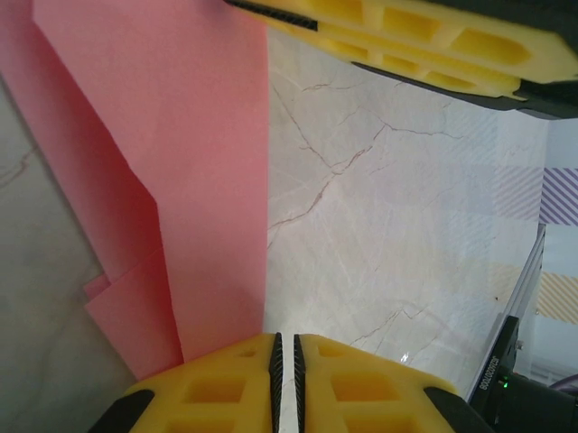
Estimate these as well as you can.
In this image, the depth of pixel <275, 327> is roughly 3.9 inches.
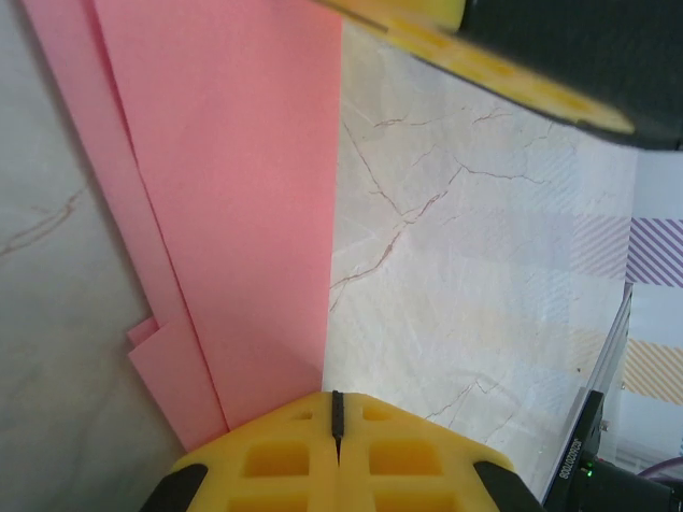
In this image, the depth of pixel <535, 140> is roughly 7.3 inches.
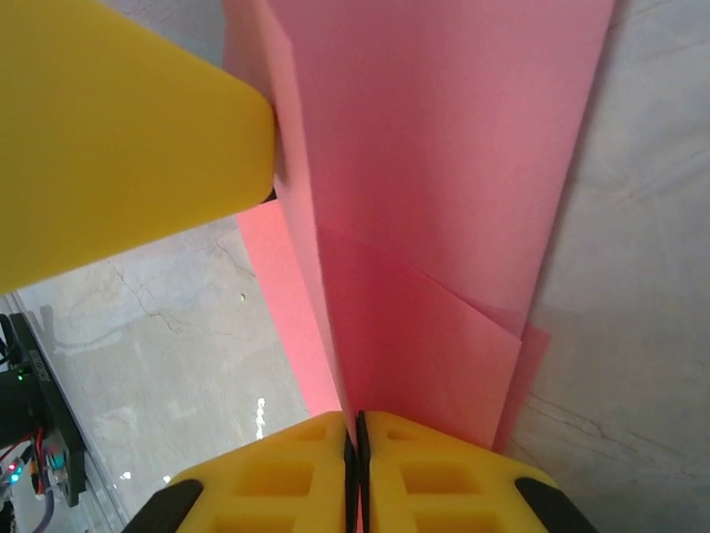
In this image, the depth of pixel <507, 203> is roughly 2.6 inches.
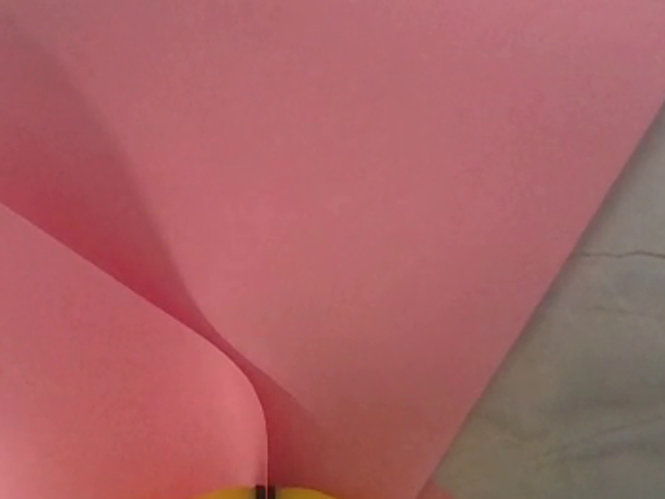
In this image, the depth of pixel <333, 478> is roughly 3.6 inches.
